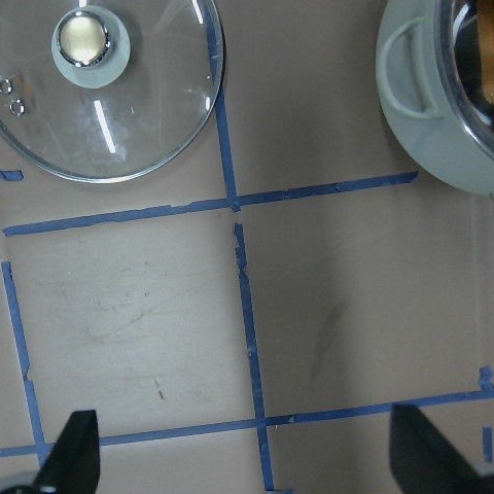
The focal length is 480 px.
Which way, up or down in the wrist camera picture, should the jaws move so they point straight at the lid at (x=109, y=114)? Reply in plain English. To be aimed dead at the lid at (x=109, y=114), I should move in my camera view up.
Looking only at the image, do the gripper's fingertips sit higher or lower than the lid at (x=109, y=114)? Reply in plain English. In the image, the gripper's fingertips appear lower than the lid at (x=109, y=114).
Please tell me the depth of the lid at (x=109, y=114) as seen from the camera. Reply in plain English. The camera depth at the lid at (x=109, y=114) is 46.4 cm.
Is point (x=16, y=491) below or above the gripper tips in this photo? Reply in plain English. In the photo, point (x=16, y=491) is below the gripper tips.
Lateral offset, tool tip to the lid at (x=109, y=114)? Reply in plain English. The side offset from the fingertips to the lid at (x=109, y=114) works out to 10.4 cm left.
